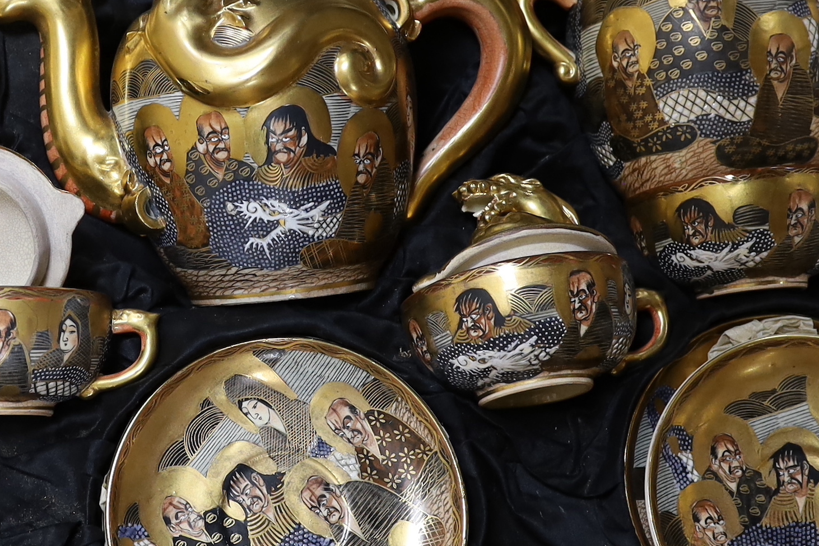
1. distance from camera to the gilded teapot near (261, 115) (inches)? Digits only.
22.5
